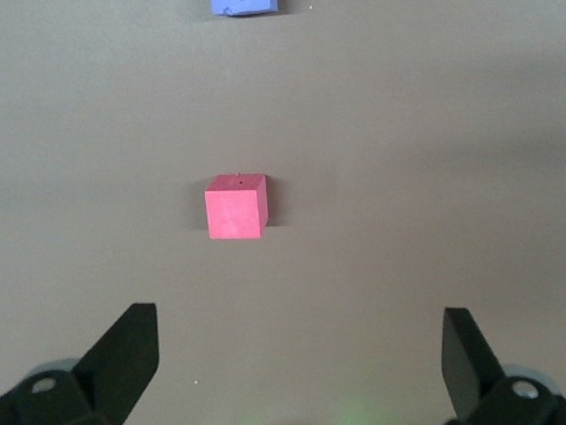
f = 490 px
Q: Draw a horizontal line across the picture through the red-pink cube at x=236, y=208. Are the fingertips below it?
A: yes
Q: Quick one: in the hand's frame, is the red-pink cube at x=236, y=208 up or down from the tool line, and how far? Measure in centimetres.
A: 3.6 down
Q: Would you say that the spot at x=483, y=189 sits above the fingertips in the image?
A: yes
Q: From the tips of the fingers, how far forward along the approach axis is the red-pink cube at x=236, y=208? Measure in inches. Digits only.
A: 15.1
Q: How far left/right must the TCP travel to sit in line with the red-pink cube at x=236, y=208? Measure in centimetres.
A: 9.8 to the left
